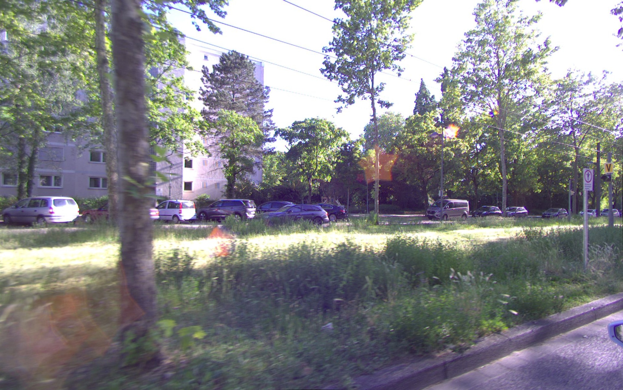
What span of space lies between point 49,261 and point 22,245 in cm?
294

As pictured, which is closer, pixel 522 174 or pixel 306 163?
pixel 306 163

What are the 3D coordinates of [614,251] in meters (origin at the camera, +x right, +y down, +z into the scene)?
(6.86, 1.19, 7.29)

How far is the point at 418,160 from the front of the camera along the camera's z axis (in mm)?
36629

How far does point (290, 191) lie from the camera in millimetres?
37276

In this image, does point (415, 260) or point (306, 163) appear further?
point (306, 163)

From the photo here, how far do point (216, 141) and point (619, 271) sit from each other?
110 ft

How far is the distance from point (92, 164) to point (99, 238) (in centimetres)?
3141

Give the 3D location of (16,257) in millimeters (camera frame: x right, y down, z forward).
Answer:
(-6153, 1195, 6613)

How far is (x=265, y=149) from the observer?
3495 cm

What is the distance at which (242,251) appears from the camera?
476 cm

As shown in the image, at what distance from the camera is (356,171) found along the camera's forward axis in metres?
29.8

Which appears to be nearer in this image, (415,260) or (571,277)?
(415,260)

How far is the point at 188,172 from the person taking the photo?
40.4 meters

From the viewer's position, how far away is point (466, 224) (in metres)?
19.2

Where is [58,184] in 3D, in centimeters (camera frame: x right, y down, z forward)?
(-2681, -131, 3357)

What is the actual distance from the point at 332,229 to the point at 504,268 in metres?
8.67

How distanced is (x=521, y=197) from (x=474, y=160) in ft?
82.2

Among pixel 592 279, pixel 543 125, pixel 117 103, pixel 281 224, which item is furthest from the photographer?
pixel 543 125

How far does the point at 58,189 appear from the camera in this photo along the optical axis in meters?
33.5

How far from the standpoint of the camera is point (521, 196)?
5701 cm

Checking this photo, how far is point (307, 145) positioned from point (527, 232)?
74.6 ft

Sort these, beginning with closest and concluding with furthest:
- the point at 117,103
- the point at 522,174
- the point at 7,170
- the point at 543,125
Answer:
the point at 117,103, the point at 7,170, the point at 543,125, the point at 522,174
